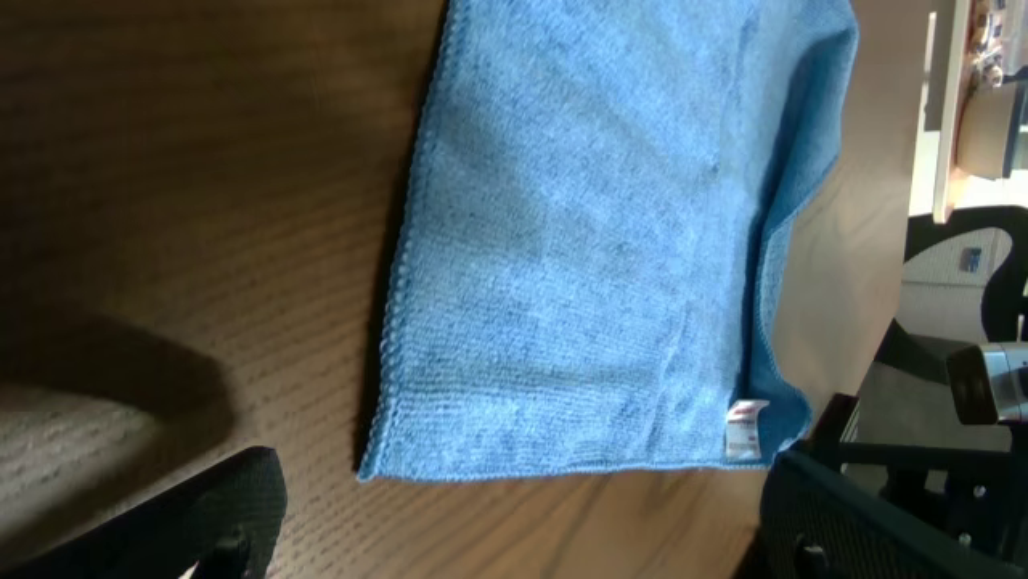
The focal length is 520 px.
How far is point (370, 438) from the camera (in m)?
0.122
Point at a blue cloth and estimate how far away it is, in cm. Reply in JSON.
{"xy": [627, 150], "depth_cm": 18.4}
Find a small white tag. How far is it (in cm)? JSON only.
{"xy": [741, 420], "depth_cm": 29.1}
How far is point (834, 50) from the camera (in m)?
0.293
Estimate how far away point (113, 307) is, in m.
0.086
